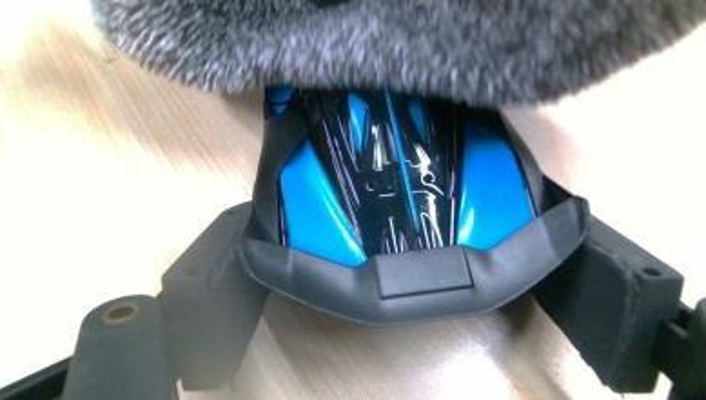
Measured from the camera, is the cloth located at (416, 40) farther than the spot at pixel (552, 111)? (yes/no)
no
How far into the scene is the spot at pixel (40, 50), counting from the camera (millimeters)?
158
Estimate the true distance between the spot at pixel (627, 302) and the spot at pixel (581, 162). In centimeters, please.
7.3
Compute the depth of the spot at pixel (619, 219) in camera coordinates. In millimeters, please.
111
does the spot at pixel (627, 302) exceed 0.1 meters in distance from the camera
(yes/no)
no
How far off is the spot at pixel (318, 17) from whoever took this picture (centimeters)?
8.3
